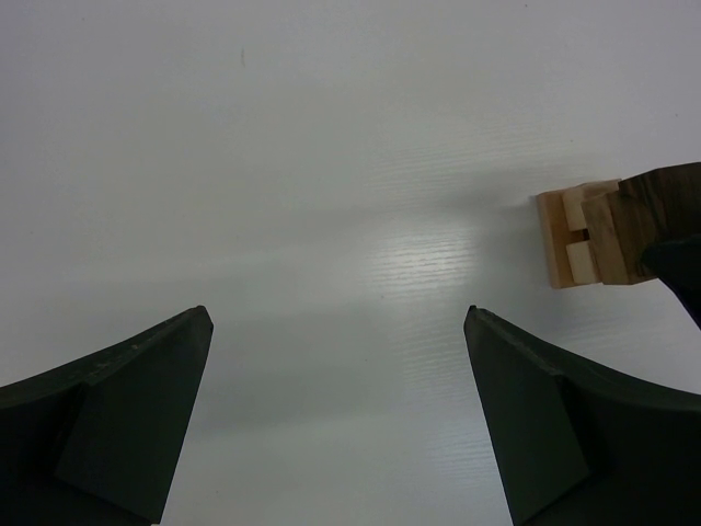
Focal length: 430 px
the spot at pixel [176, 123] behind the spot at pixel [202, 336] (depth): 19.1 cm
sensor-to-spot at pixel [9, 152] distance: 33.1 cm
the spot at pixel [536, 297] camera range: 33.3 cm
